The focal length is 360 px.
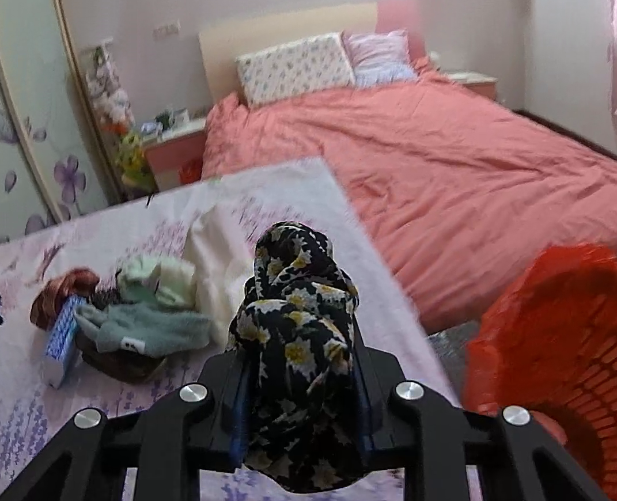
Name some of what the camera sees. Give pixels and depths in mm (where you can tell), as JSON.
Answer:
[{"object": "salmon-covered bed", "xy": [448, 173], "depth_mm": 962}, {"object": "cream bag", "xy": [218, 271], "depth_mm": 267}, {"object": "brown plaid cloth", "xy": [65, 291], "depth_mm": 258}, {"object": "grey-green towel", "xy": [148, 331], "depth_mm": 233}, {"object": "blue tissue pack", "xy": [62, 346], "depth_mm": 220}, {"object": "red mesh basket", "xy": [609, 380]}]

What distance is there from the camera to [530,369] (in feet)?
1.042

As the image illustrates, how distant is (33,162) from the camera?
1.308 metres

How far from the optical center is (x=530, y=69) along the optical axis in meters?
2.290

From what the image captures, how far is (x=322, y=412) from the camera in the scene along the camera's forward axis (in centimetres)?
8.8

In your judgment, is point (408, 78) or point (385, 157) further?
point (408, 78)

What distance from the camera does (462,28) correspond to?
2113 mm

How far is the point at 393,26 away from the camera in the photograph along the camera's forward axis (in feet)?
6.461

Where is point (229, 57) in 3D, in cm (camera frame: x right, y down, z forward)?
(-48.3, -118.0, 192.0)

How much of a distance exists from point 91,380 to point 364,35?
231.2 cm

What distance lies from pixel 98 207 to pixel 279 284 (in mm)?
2312

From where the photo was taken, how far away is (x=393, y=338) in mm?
238

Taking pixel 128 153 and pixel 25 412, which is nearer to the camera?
pixel 25 412

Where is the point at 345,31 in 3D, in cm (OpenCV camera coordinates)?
(24.4, -138.8, 194.6)

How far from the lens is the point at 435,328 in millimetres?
599

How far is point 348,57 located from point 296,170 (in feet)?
5.970

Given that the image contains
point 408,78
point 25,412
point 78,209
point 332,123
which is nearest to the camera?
point 25,412

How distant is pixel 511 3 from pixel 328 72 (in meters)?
1.820
